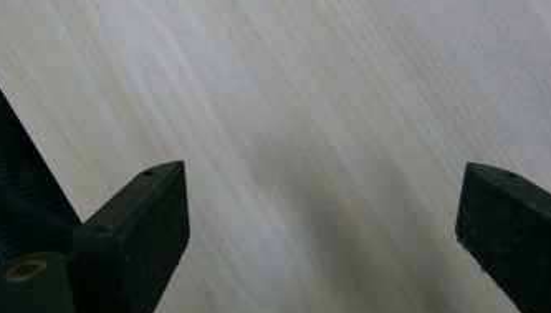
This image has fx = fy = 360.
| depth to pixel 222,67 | 14.1 centimetres |
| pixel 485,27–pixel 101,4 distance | 14.7 centimetres |
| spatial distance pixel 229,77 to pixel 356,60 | 4.9 centimetres |
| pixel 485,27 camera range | 12.1 centimetres |
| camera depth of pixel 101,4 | 14.9 centimetres |
